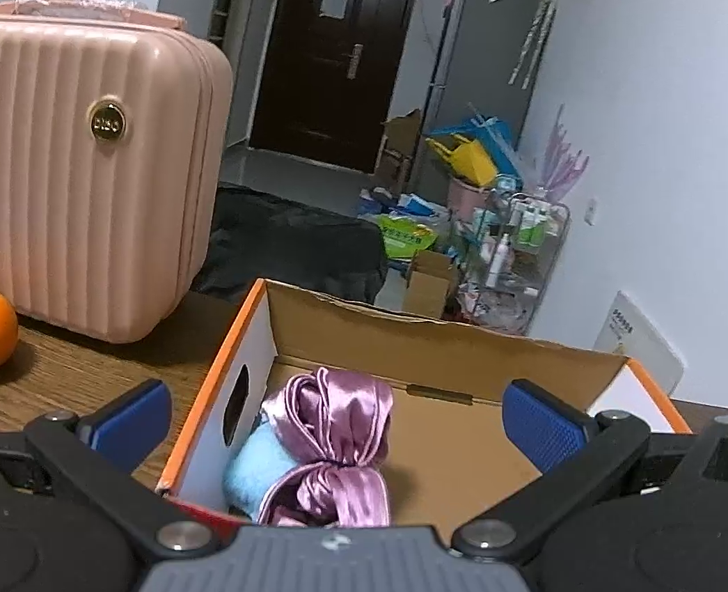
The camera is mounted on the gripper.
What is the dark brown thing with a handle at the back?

A door

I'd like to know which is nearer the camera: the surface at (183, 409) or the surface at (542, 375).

The surface at (183, 409).

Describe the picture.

A gripper with blue pads is in front of an open cardboard box holding a shiny pink satin item and a fluffy blue one, with a pink suitcase on the wooden table and a cluttered room behind.

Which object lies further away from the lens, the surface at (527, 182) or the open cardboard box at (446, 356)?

The surface at (527, 182).

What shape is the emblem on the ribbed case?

The emblem is round.

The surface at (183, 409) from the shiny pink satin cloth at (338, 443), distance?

14.1 cm.

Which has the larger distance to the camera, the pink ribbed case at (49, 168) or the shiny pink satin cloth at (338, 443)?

The pink ribbed case.

